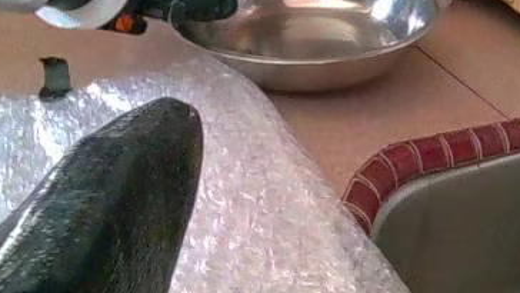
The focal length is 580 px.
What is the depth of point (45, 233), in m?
0.060
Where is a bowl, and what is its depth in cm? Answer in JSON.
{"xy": [312, 27], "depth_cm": 39.1}
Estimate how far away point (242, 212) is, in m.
0.209
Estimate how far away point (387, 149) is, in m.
0.293
